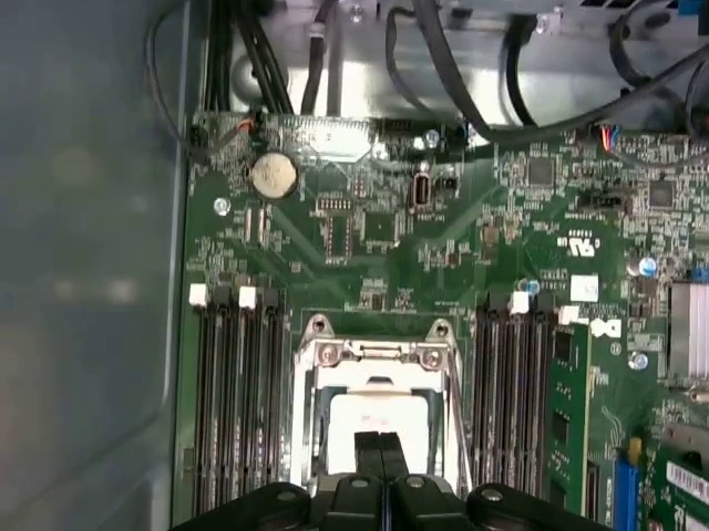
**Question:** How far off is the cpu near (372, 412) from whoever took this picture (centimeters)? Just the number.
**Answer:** 19.0

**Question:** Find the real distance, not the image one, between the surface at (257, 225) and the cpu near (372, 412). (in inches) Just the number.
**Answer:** 3.8

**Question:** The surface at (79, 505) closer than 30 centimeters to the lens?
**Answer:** Yes.

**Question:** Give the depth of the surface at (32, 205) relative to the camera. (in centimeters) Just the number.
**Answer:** 10.7

